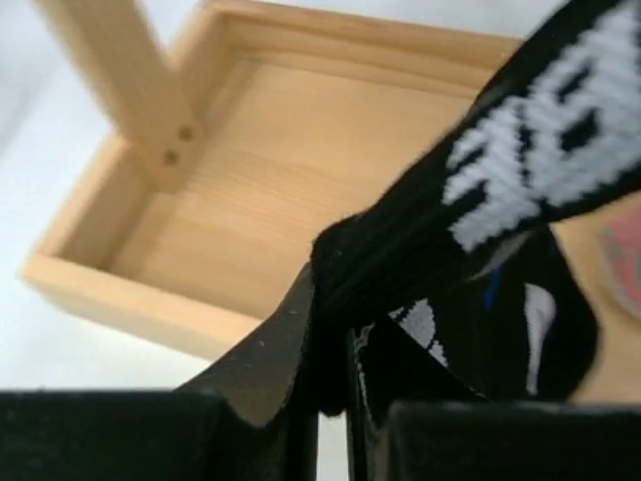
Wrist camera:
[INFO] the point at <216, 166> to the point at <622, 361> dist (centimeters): 27.3
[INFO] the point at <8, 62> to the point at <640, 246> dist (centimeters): 50.0
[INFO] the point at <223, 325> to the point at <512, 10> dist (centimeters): 33.0
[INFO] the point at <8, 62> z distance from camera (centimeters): 52.0
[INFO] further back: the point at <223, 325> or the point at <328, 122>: point at <328, 122>
